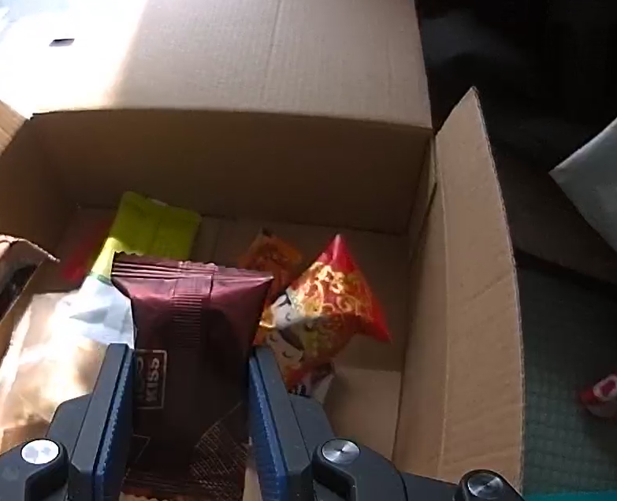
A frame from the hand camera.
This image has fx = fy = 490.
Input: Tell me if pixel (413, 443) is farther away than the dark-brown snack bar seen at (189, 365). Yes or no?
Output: yes
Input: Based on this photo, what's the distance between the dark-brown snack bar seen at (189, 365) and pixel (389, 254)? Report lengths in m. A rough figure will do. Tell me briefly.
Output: Between the dark-brown snack bar seen at (189, 365) and pixel (389, 254), the distance is 0.20 m.
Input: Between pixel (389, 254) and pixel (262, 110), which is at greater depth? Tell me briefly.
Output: Comparing how far pixel (389, 254) and pixel (262, 110) are from the camera, the farther is pixel (389, 254).
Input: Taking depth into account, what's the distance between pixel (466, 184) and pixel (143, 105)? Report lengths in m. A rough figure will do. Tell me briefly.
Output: The distance from pixel (466, 184) to pixel (143, 105) is 0.17 m.
